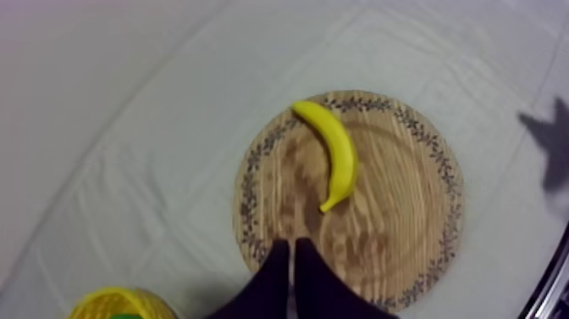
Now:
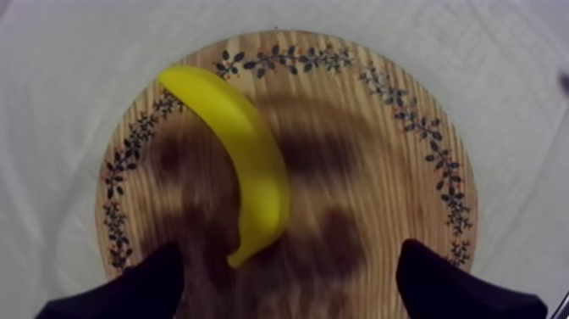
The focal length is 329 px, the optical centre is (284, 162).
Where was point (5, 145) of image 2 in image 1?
[163, 138]
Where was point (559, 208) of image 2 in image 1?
[525, 194]
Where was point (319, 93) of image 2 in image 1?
[373, 122]
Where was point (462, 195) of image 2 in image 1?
[453, 176]
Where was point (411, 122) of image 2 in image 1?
[420, 137]
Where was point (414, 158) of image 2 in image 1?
[423, 156]
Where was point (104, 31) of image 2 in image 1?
[252, 81]
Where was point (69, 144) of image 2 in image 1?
[221, 141]
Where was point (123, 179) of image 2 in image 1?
[260, 160]
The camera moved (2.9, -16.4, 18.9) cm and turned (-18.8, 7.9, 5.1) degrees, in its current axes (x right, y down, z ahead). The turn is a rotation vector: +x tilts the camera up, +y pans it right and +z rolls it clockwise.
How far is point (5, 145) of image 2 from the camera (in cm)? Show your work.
Same point in image 1: (163, 138)
Lens distortion: too large to triangulate
Depth ≈ 26.9 cm
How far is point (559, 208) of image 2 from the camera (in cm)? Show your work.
Same point in image 1: (525, 194)
Lens distortion: too large to triangulate
Depth ≈ 23.8 cm
